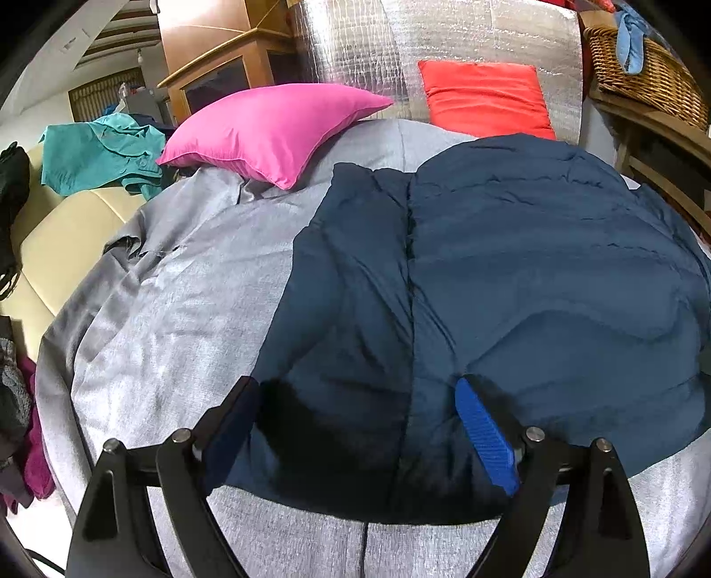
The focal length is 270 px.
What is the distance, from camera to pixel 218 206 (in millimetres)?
449

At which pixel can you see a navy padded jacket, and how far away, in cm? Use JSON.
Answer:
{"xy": [511, 276], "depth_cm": 11.8}

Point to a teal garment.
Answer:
[98,156]

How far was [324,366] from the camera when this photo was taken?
11.8cm

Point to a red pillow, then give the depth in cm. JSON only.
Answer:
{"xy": [485, 98], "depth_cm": 55.6}

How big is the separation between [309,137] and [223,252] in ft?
0.780

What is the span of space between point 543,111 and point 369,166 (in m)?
0.638

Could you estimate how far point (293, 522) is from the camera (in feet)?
0.367

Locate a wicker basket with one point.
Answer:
[645,76]

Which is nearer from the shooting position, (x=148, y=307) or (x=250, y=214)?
(x=148, y=307)

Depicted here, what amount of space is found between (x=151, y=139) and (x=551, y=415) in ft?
2.865

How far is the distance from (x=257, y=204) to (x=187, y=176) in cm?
24.0

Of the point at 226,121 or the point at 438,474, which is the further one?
the point at 226,121

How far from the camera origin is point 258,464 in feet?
0.319

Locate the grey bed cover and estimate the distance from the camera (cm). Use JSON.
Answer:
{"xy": [178, 311], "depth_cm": 25.5}

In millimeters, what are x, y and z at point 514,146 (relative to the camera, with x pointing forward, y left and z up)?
(188, -147, 146)

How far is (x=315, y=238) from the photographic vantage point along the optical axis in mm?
168

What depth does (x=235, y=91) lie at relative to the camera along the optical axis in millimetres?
618

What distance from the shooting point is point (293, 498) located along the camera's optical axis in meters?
0.088

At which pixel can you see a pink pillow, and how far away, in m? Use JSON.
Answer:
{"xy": [271, 129], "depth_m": 0.347}

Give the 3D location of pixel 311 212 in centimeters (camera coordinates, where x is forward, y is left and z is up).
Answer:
(35.6, 6.0, 12.7)

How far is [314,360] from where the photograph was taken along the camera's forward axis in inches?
4.72
